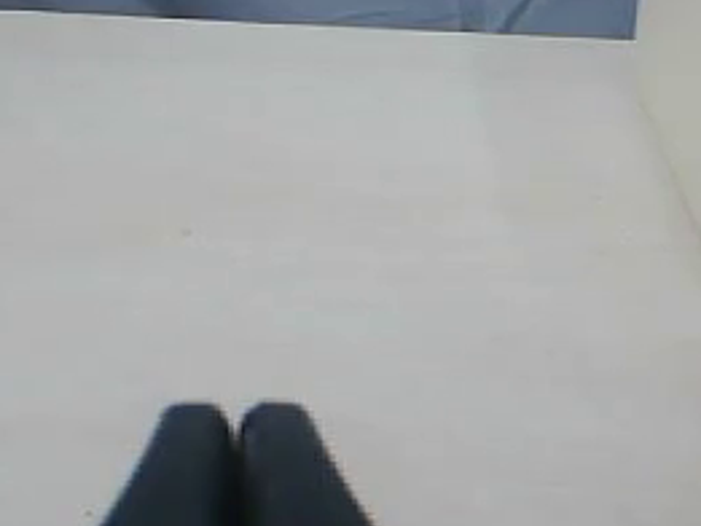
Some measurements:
Query: What depth does the camera see the surface at (x=627, y=248) at?
A) 133 mm B) 1038 mm C) 523 mm D) 264 mm
Result: C
Query: I'd like the distance from the camera to the surface at (x=251, y=87).
A) 335 mm B) 623 mm C) 1157 mm D) 2148 mm
Result: B
Query: Find the distance between the surface at (x=519, y=328) and the camera.
A) 674 mm B) 474 mm C) 333 mm
Result: B
